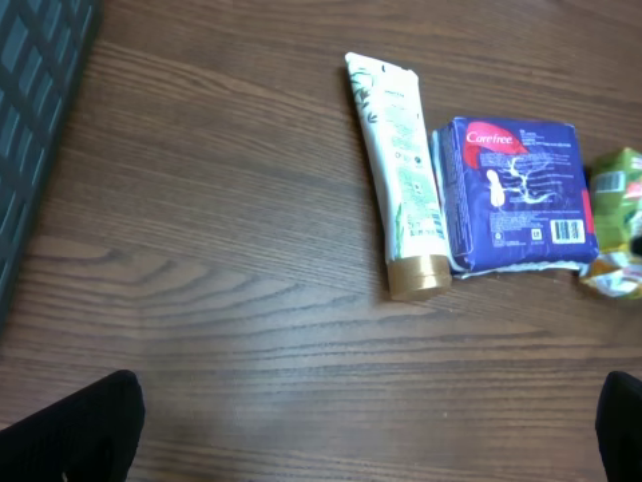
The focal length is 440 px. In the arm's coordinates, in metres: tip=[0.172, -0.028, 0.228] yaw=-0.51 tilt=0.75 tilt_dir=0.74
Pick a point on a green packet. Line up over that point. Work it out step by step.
Green packet: at (626, 178)
Going straight down, the gripper lands at: (267, 365)
Offset right in the picture: about 0.298 m
Offset up in the picture: about 0.162 m
Picture right, in the arm's axes = (cos(yaw), sin(yaw)) = (cos(-0.51), sin(-0.51)) = (0.873, -0.488)
Picture up, in the arm's axes = (-sin(yaw), cos(yaw)) = (0.488, 0.873)
Move = offset right * picture right + offset up * picture up = 0.298 * (0.873, -0.488) + 0.162 * (0.488, 0.873) = (0.339, -0.004) m
Goal = tip + move = (0.172, -0.028) + (0.339, -0.004) = (0.511, -0.032) m
Length of the move = sqrt(0.339^2 + (-0.004)^2) = 0.339 m
Already lined up (within 0.02 m)? 0.339 >= 0.02, so no
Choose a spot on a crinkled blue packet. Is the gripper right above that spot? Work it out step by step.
Crinkled blue packet: at (514, 194)
Going straight down, the gripper lands at: (267, 365)
Offset right in the picture: about 0.177 m
Offset up in the picture: about 0.132 m
Picture right, in the arm's axes = (cos(yaw), sin(yaw)) = (cos(-0.51), sin(-0.51)) = (0.873, -0.488)
Picture up, in the arm's axes = (-sin(yaw), cos(yaw)) = (0.488, 0.873)
Move = offset right * picture right + offset up * picture up = 0.177 * (0.873, -0.488) + 0.132 * (0.488, 0.873) = (0.219, 0.029) m
Goal = tip + move = (0.172, -0.028) + (0.219, 0.029) = (0.391, 0.001) m
Length of the move = sqrt(0.219^2 + 0.029^2) = 0.221 m
Lined up (within 0.02 m)? 0.221 >= 0.02, so no
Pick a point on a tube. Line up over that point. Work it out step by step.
Tube: at (385, 93)
Going straight down, the gripper lands at: (267, 365)
Offset right in the picture: about 0.080 m
Offset up in the picture: about 0.221 m
Picture right, in the arm's axes = (cos(yaw), sin(yaw)) = (cos(-0.51), sin(-0.51)) = (0.873, -0.488)
Picture up, in the arm's axes = (-sin(yaw), cos(yaw)) = (0.488, 0.873)
Move = offset right * picture right + offset up * picture up = 0.080 * (0.873, -0.488) + 0.221 * (0.488, 0.873) = (0.178, 0.154) m
Goal = tip + move = (0.172, -0.028) + (0.178, 0.154) = (0.350, 0.126) m
Length of the move = sqrt(0.178^2 + 0.154^2) = 0.235 m
Already lined up (within 0.02 m)? 0.235 >= 0.02, so no
